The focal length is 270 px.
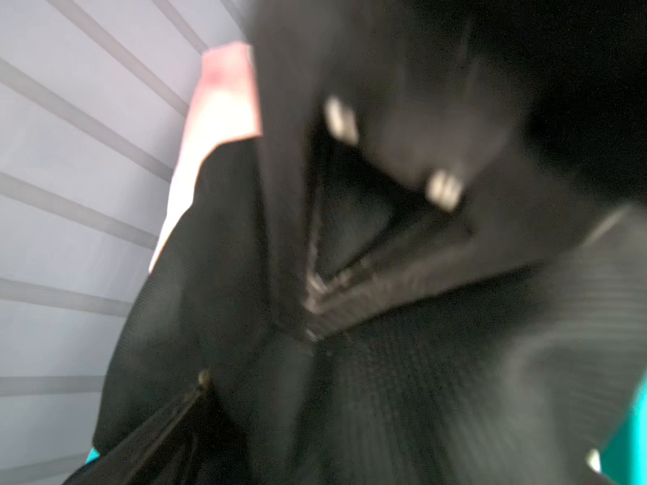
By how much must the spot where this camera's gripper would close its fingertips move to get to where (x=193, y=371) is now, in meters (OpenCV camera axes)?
(-0.051, -0.007, 0.004)

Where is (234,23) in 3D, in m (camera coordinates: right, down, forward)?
(-0.087, -0.202, 0.270)

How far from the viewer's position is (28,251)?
187 millimetres

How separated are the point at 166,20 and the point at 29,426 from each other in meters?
0.302

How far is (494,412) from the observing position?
0.163 feet

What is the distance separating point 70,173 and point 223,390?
0.652 feet

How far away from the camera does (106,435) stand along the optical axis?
0.116 meters

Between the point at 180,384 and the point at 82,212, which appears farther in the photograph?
the point at 82,212

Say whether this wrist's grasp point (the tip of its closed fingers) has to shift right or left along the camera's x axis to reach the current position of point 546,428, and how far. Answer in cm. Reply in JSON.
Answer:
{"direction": "right", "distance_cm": 3.8}

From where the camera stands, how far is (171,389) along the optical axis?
0.340ft

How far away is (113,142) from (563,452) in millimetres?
281

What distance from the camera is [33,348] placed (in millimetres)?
197

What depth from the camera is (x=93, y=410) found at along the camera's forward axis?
23.3cm

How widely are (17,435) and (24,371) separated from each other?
0.143 feet

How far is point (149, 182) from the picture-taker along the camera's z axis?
0.236m

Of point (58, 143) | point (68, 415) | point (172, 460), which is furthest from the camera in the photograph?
point (68, 415)

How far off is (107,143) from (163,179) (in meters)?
0.044

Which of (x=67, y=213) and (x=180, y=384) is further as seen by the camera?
(x=67, y=213)

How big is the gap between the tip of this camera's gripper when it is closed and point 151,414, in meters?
0.070

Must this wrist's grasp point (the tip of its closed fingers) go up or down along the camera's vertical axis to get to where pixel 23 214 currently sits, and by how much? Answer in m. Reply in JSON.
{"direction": "up", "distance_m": 0.067}

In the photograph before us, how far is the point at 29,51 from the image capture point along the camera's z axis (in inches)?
6.77

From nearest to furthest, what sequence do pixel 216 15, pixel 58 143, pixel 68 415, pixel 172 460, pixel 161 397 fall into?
pixel 172 460, pixel 161 397, pixel 58 143, pixel 68 415, pixel 216 15

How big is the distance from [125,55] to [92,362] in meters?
0.223

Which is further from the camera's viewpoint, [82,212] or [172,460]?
[82,212]

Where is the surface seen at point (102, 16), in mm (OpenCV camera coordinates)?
(-152, -146, 194)

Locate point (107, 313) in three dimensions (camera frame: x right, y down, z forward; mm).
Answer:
(-173, 53, 228)

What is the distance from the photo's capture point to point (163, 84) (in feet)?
0.759
